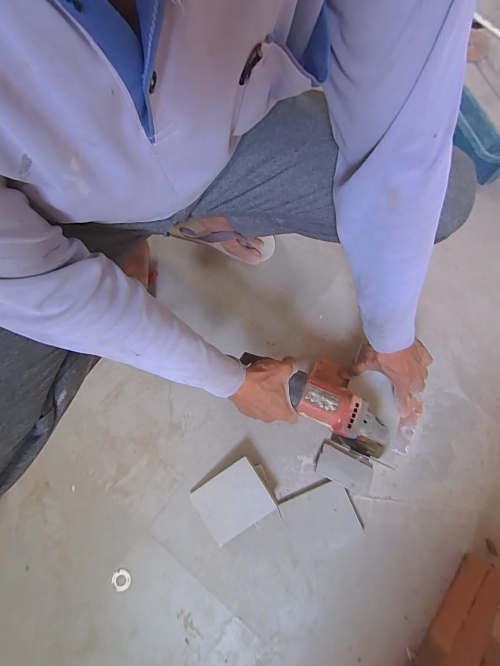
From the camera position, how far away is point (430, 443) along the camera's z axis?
549 millimetres

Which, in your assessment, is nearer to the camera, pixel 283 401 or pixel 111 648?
pixel 283 401

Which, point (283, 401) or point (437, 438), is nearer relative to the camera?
point (283, 401)

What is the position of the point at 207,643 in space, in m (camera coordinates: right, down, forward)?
(-0.065, 0.478, 0.472)

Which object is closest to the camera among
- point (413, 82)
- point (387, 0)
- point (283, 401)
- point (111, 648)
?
point (387, 0)

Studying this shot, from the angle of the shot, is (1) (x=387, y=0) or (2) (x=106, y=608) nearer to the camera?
(1) (x=387, y=0)

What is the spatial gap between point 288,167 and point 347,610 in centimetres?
65.5

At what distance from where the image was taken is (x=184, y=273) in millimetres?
623

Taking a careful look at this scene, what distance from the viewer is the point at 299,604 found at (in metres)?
0.482

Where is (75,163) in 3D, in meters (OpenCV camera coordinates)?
(-0.110, -0.107, 0.193)

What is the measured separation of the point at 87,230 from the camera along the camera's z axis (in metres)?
0.359

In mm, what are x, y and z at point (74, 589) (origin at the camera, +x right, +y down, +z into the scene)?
(-280, 409, 489)

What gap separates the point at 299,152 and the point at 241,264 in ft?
0.973

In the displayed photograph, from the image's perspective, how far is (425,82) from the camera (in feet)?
0.685

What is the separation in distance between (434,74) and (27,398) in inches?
16.43

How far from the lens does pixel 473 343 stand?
58.5cm

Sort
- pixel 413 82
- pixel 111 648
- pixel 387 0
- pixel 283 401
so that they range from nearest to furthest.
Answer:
pixel 387 0, pixel 413 82, pixel 283 401, pixel 111 648

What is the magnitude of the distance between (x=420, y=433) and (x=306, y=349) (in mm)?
252

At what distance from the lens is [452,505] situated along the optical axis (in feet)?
1.714

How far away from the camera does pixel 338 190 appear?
1.053 feet

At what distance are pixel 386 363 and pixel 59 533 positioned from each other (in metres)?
0.595

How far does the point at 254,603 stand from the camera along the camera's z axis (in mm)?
483

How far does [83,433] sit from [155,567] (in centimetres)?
25.6
